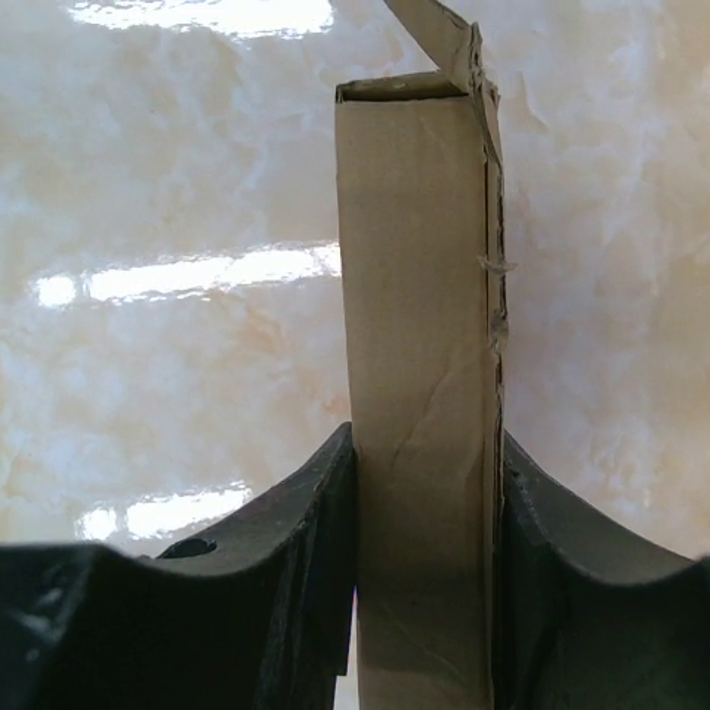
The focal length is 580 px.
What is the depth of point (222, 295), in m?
0.250
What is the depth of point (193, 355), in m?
0.251
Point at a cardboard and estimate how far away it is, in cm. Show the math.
Position in the image: (416, 136)
Endpoints: (349, 358), (500, 351)
Span in pixels = √((500 - 349)² + (358 - 351)²) = 151 px
Actual span ≈ 3.1 cm
Distance = focal length × actual span / span in pixels = 580 × 3.1 / 151 = 11.9 cm
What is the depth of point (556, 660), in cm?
6.9
